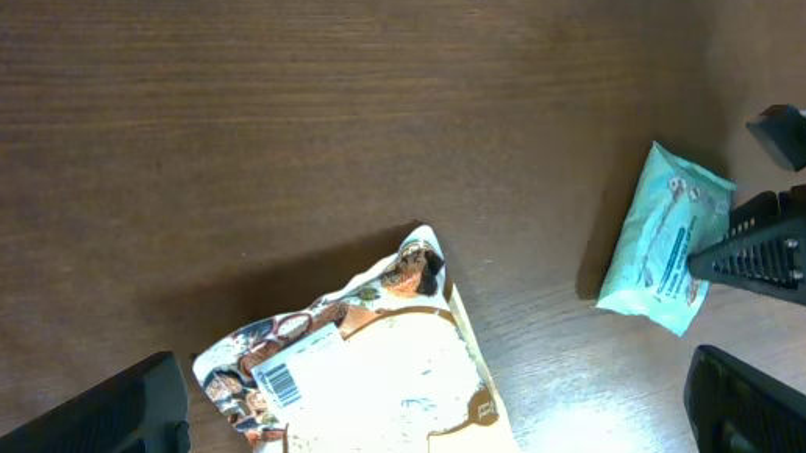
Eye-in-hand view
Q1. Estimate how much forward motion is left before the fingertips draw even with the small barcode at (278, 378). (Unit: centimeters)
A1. Roughly 13.0 centimeters ahead of the tips.

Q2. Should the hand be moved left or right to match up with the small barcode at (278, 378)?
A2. Should be left.

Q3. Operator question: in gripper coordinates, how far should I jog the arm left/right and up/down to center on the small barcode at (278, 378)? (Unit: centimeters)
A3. You'd move 8.4 centimeters left and 13.2 centimeters down.

